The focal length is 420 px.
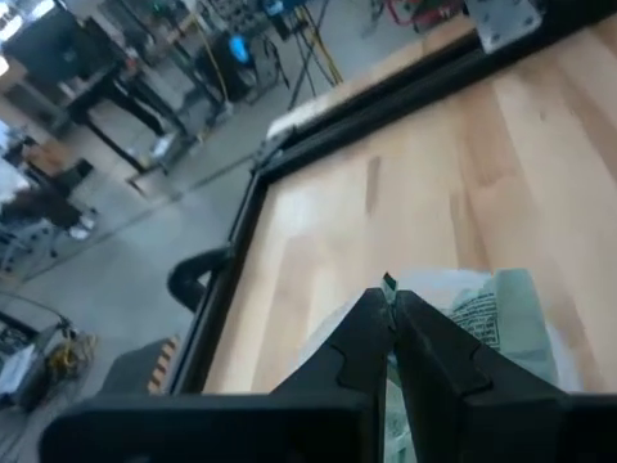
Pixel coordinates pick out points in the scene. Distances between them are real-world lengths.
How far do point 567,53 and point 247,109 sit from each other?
12.654ft

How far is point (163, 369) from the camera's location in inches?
76.53

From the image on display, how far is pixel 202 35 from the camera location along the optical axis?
142.38 inches

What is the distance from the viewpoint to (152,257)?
303.6cm

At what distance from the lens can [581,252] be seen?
211 millimetres

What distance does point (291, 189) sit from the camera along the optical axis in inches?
18.67

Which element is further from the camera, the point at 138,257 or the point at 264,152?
the point at 138,257

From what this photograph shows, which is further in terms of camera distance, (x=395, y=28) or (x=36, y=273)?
(x=36, y=273)

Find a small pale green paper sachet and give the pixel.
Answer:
[387, 282]

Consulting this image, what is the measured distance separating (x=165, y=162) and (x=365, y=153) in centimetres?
387.9

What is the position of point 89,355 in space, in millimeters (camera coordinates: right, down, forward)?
(-1294, 740, 2606)

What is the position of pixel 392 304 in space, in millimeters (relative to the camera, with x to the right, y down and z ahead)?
(20, 17, 98)

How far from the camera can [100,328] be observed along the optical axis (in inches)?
108.74

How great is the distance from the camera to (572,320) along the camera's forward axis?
191 millimetres

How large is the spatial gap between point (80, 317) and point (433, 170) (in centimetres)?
331.1

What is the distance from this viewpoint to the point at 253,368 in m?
0.316

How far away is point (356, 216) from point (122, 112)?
429.3cm

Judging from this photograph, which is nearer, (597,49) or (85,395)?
(597,49)
